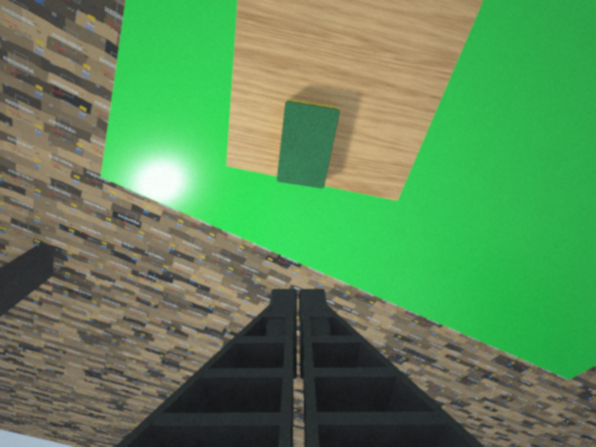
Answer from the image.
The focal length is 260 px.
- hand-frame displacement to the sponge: 0.012m to the right, then 0.007m up, then 0.269m forward
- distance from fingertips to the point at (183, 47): 0.353m
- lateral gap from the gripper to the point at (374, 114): 0.102m to the right
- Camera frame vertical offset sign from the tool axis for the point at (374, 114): Up
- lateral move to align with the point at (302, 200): 0.007m to the right
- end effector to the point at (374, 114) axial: 0.298m
